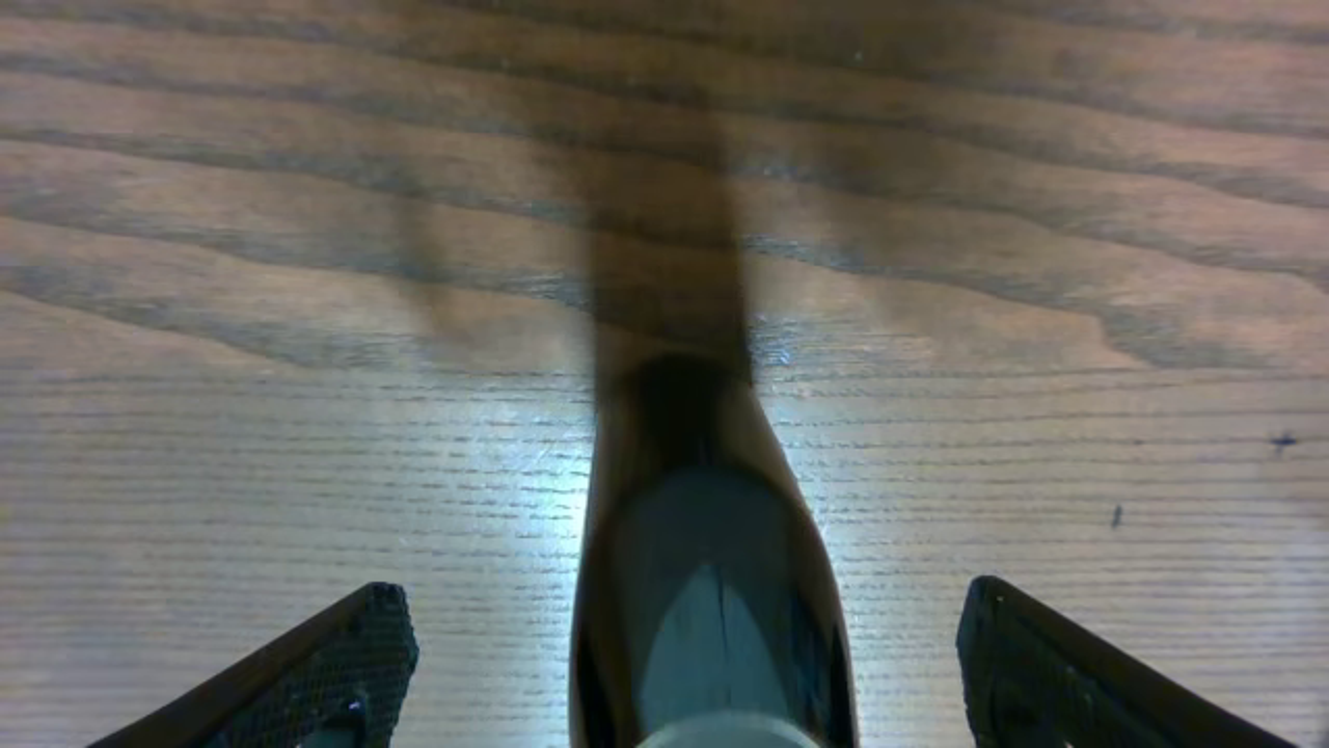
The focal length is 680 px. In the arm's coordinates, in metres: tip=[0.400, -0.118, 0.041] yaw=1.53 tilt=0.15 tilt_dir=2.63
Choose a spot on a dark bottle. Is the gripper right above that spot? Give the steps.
Dark bottle: pixel (709, 624)
Spot straight below the gripper: (650, 456)
Error right in the image ≈ 0.003 m
Error up in the image ≈ 0.016 m (as if seen from straight overhead; perspective puts the point's pixel below the landing spot)
Image right, in the arm's axes = (cos(yaw), sin(yaw)) = (cos(1.53), sin(1.53)) = (0.041, 0.999)
Image up, in the arm's axes = (-sin(yaw), cos(yaw)) = (-0.999, 0.041)
Move = error right × image right + error up × image up = 0.003 × (0.041, 0.999) + 0.016 × (-0.999, 0.041) = (-0.016, 0.004) m
Target = tip + move = (0.400, -0.118) + (-0.016, 0.004) = (0.384, -0.114) m
Distance to move = √((-0.016)² + 0.004²) = 0.016 m
Lined up (within 0.02 m)? 0.016 < 0.02, so yes
